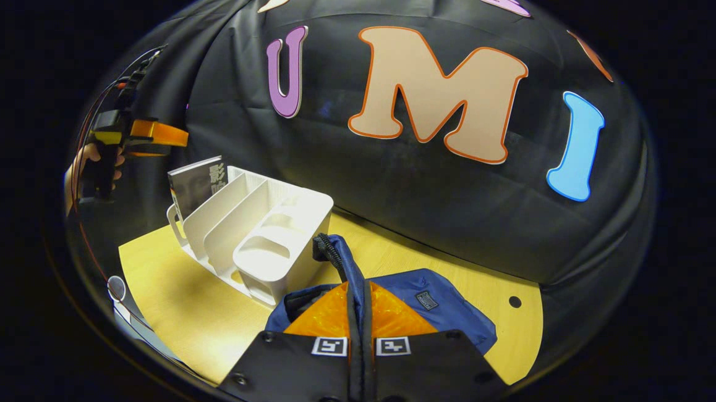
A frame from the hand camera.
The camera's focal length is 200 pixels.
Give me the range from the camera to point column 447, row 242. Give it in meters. 0.545 m
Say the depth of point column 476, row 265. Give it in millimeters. 553 mm
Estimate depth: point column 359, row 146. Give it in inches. 18.5 in
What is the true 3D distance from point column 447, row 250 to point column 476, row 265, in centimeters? 13.8 cm
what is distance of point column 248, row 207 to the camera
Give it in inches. 15.5 in
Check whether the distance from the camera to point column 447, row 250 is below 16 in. No
